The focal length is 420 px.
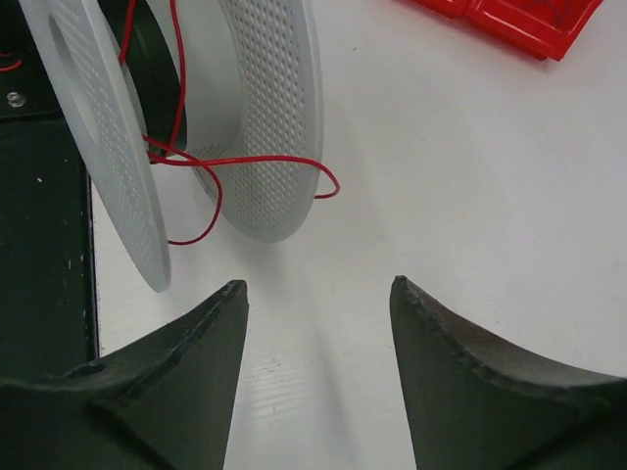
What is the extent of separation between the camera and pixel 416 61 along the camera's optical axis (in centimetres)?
46.6

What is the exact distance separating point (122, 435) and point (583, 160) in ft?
1.634

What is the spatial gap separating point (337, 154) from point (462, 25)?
26.4cm

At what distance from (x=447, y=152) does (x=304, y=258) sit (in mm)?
186

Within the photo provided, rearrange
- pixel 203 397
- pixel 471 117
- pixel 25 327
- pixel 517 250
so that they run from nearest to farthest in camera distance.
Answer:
pixel 203 397, pixel 25 327, pixel 517 250, pixel 471 117

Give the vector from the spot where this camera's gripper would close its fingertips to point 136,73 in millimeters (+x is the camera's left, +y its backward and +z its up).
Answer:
(69, -13, 80)

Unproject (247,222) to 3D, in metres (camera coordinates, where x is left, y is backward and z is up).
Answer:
(0.037, -0.229, 0.007)

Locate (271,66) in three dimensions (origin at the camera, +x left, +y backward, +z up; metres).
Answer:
(0.016, -0.161, 0.065)

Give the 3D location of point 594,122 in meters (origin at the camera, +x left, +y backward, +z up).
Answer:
(-0.313, -0.458, 0.125)

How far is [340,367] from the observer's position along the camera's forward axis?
1.008 feet

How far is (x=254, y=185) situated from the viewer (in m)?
0.207

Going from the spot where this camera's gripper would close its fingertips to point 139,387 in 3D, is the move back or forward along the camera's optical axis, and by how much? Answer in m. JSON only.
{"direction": "back", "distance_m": 0.088}

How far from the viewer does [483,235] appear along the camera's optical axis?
374 mm

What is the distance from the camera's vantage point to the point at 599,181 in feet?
1.382

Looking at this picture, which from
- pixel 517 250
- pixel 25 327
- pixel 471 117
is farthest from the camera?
pixel 471 117

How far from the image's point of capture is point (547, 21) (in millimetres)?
518

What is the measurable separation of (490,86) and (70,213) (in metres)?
0.439

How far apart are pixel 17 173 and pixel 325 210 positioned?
10.12 inches

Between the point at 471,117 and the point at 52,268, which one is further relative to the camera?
the point at 471,117

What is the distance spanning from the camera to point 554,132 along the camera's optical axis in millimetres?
444

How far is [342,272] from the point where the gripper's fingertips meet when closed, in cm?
19.3

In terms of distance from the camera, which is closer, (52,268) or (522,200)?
(52,268)

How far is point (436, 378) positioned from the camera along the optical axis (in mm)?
87

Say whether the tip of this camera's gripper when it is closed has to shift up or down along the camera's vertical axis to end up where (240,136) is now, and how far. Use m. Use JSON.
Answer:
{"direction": "up", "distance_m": 0.065}

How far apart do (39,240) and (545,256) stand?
42.4 centimetres

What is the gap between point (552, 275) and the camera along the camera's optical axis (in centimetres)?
36.5

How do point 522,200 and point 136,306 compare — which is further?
point 522,200
